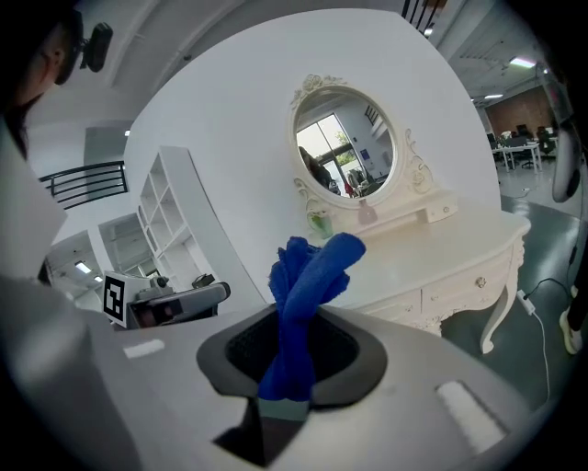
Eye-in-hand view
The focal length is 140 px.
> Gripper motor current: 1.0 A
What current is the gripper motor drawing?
The gripper motor is drawing 1.0 A.
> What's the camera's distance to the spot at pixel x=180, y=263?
116.2 cm
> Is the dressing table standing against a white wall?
Yes, it stands against a white wall.
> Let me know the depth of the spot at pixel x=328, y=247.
9.7 cm
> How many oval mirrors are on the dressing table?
There is one oval mirror on it.
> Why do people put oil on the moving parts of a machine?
Oil reduces friction, so the parts move smoothly and wear out more slowly.
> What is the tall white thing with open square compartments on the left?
A shelving unit
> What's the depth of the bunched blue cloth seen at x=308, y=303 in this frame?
8.6 cm
